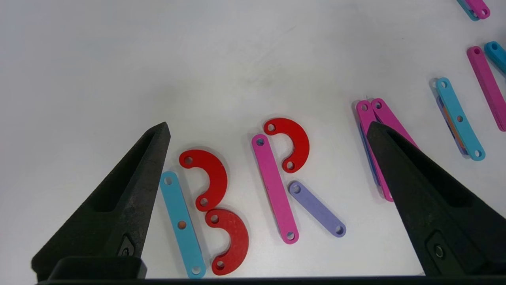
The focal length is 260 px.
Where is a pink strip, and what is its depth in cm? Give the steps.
Position in the image: (273, 183)
Opposite edges: (257, 134), (292, 243)
Apparent size = √((292 − 257)² + (243 − 134)²) = 114 px
Actual size ≈ 13.2 cm
Depth = focal length × actual size ÷ apparent size = 260 × 13.2 ÷ 114 = 30.1 cm
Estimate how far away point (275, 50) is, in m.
0.328
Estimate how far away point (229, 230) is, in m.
0.285
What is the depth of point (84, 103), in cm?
29.2
